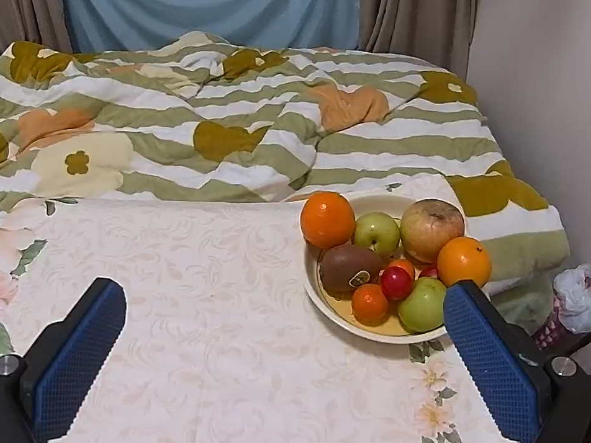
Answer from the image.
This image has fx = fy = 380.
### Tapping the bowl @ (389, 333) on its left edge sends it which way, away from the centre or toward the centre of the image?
away from the centre

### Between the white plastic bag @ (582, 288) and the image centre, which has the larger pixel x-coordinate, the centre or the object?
the object

